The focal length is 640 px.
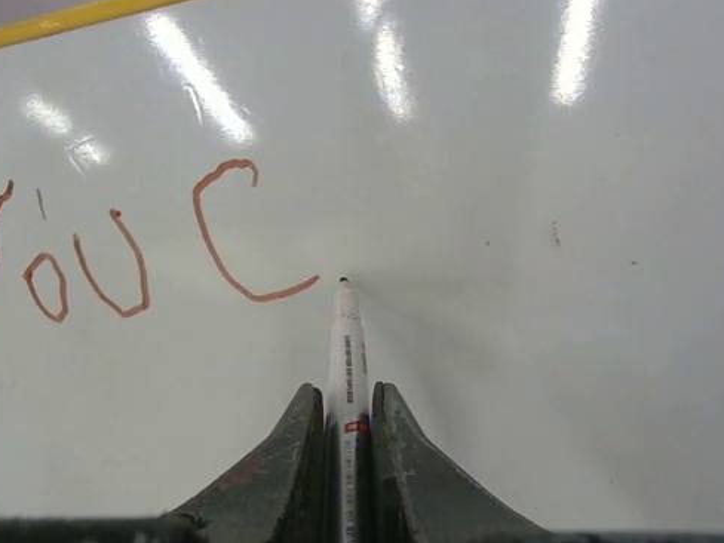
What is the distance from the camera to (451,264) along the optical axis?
214mm

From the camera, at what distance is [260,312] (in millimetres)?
232

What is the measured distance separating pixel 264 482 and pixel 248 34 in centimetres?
15.2

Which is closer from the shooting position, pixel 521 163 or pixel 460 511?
pixel 460 511

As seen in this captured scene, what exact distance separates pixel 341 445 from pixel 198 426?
154 millimetres

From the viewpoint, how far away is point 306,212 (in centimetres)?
21.6

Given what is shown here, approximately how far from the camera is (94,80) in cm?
21.2

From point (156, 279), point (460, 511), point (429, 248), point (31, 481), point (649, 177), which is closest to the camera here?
point (460, 511)

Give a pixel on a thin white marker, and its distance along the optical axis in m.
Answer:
[346, 358], 0.156 m

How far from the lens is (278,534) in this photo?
0.217 feet

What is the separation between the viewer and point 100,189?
22.5 cm

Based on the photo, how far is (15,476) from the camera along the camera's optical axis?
283 millimetres

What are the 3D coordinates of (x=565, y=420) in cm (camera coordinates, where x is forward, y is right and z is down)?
(23.0, 7.5, 5.4)

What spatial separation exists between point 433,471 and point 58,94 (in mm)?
187

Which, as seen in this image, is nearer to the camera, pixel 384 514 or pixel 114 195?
pixel 384 514

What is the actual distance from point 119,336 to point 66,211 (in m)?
0.05

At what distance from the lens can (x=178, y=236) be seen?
0.744 feet

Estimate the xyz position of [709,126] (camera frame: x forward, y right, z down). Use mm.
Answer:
(185, 100, -42)
